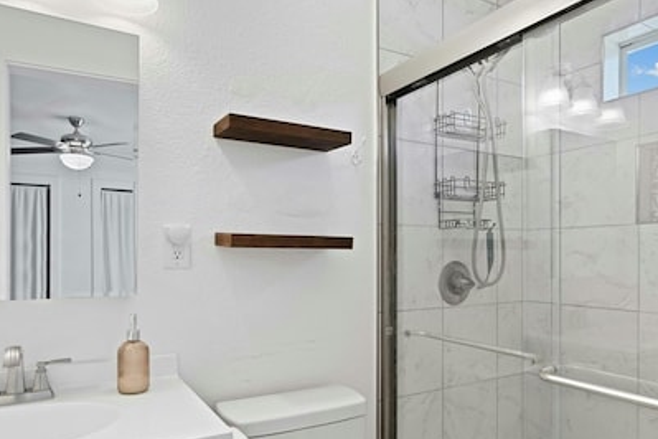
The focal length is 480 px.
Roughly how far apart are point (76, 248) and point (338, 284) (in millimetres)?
844

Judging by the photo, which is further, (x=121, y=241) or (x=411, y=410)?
(x=411, y=410)

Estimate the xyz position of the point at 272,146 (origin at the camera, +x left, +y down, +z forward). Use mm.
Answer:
(185, -231, 1586)

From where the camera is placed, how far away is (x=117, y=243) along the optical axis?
1.29 m

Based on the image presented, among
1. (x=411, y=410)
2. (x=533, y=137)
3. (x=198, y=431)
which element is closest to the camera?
(x=198, y=431)

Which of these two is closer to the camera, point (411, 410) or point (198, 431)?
point (198, 431)

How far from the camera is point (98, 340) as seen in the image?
126cm

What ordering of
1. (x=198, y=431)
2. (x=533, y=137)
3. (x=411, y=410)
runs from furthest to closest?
(x=411, y=410), (x=533, y=137), (x=198, y=431)

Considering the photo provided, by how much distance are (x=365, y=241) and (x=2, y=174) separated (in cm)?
113

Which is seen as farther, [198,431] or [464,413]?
[464,413]

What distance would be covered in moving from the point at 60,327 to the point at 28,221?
0.93ft

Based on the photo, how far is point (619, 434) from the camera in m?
1.41

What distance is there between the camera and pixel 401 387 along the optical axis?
1.74 meters

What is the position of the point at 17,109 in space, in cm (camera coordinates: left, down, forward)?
(79, -27, 121)

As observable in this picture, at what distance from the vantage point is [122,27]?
1378mm

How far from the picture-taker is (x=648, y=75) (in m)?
1.34

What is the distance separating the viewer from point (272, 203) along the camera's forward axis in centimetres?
158

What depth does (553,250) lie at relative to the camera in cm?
139

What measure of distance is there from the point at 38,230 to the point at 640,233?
1586 mm

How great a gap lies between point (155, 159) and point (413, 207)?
88 centimetres

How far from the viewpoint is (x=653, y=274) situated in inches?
51.6

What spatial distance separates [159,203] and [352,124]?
761 mm

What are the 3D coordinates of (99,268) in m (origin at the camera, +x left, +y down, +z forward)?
(0.62, 0.13, 1.27)
